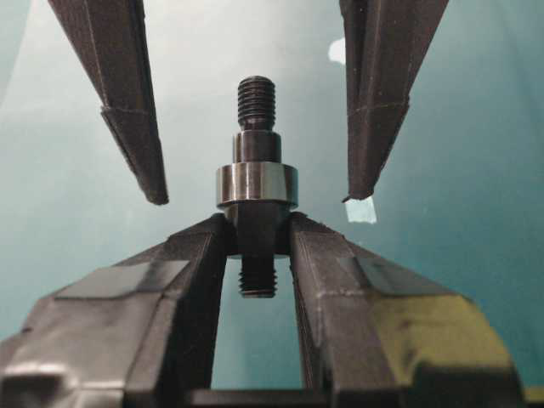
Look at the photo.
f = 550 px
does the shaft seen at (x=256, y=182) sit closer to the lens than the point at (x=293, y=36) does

Yes

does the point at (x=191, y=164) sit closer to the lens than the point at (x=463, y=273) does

No

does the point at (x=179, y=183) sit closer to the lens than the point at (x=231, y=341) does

No

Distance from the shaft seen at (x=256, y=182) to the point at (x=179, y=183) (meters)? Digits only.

0.101

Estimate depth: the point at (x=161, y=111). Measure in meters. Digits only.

0.268

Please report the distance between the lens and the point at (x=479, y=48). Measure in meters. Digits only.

0.251

